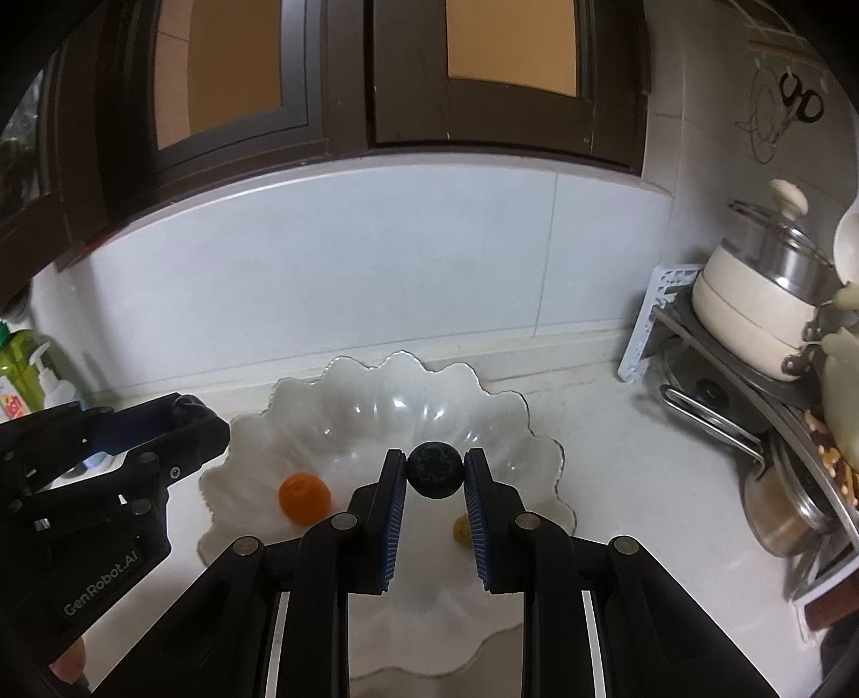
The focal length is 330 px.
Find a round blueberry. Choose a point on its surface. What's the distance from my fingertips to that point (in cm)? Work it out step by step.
Where the fingertips would meet: at (437, 460), depth ≈ 12.9 cm
Round blueberry: at (434, 471), depth ≈ 11.4 cm
Forward = object depth - fingertip depth = 11.4 - 12.9 = -1.5 cm
Right of the fingertips ≈ -0.1 cm
Down from the fingertips ≈ 0.0 cm
Total distance = √(forward² + right² + down²) = √((-1.5)² + (-0.1)² + 0.0²) = 1.5 cm
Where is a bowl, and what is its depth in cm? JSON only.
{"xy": [375, 391], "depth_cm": 31.8}
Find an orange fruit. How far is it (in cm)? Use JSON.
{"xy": [304, 497], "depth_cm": 23.1}
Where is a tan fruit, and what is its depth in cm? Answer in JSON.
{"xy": [461, 530], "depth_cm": 22.6}
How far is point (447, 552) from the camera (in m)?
0.229
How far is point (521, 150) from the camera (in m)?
0.298
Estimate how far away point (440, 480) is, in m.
0.113
